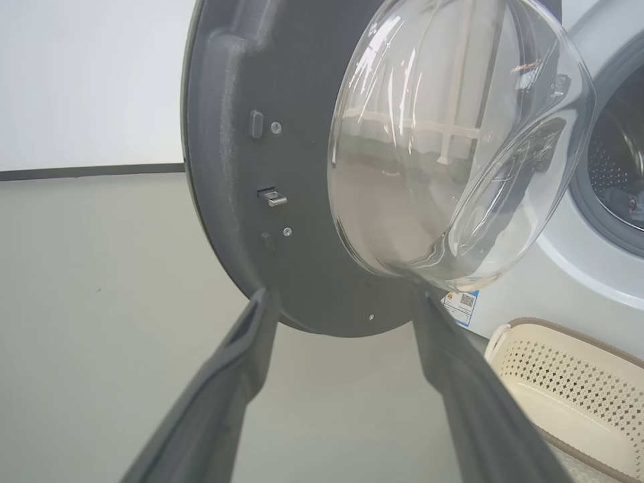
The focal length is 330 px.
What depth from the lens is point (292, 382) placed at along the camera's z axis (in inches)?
23.54

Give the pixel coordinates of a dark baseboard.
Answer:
(45, 174)

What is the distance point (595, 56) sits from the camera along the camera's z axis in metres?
0.375

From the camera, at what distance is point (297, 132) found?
0.727 ft

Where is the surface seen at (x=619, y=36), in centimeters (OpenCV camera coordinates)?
(36.5, -25.3, 35.0)

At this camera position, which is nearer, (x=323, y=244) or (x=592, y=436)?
(x=323, y=244)

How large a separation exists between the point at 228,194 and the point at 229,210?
0.48 inches

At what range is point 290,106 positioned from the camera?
21.0 cm

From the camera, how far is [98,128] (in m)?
1.315

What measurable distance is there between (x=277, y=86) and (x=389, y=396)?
0.538m

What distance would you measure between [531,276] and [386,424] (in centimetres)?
35.3

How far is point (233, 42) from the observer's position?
17.9 centimetres

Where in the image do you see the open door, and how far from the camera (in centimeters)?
(246, 168), 21.2 centimeters

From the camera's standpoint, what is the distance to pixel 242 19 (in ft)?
0.587

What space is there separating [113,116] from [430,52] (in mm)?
1425

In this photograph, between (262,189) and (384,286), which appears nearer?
(262,189)

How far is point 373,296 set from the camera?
35.8 cm

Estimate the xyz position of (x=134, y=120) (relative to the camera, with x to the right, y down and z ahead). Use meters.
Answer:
(-0.726, -0.471, 1.318)

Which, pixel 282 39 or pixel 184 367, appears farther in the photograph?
pixel 184 367
